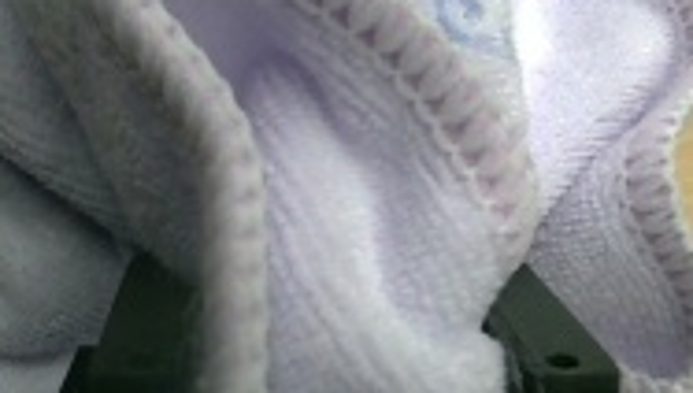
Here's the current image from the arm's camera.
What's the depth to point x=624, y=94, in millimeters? Around 117 millimeters.
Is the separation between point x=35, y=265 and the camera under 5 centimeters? No.
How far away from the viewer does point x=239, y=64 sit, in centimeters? Roughly 8.2 centimeters from the viewpoint.
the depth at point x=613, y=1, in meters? The depth is 0.128 meters.
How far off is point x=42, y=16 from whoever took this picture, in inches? It's about 3.3 inches away.
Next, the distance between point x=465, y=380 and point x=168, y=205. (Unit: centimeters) Straight line: 3.5 centimeters.
